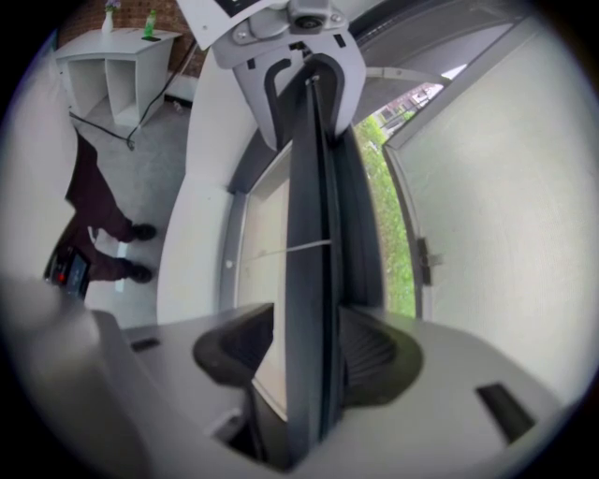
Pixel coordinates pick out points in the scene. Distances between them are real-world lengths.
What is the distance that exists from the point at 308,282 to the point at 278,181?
25.12 inches

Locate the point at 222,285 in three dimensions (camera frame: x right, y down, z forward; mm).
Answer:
(-410, 259, 645)

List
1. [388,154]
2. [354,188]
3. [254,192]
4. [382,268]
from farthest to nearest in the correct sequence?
[254,192], [388,154], [354,188], [382,268]

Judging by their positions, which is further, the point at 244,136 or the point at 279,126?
the point at 244,136

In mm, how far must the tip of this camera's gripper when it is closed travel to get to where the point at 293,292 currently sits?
31

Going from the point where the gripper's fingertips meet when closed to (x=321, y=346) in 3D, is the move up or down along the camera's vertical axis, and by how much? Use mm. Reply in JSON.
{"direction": "down", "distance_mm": 39}

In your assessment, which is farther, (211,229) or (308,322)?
(211,229)

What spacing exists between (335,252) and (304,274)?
0.036 meters

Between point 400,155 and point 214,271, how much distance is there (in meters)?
0.946

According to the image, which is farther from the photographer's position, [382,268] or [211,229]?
[211,229]

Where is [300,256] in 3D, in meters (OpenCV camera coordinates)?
(-0.001, 0.020, 0.133)

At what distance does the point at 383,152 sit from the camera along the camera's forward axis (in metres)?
0.404

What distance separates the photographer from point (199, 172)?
2.089 ft

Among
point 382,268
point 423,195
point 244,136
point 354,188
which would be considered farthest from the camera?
point 244,136

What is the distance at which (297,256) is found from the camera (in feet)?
0.452

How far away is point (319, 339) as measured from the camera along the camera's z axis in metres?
0.101

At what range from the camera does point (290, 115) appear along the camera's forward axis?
352mm

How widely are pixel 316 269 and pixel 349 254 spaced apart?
0.029m

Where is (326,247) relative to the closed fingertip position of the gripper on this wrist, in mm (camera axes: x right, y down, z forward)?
(26, -43, 5)

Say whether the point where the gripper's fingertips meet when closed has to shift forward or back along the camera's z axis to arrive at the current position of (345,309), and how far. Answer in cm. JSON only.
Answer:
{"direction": "back", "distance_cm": 2.1}

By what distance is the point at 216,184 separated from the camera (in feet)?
2.457

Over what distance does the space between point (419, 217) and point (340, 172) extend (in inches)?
13.67

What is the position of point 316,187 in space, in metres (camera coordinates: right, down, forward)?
(0.013, -0.043, 0.124)

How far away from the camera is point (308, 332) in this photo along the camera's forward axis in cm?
11.2

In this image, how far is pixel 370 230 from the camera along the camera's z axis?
0.099 m

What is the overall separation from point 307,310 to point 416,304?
32.4cm

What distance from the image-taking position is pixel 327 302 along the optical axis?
104 millimetres
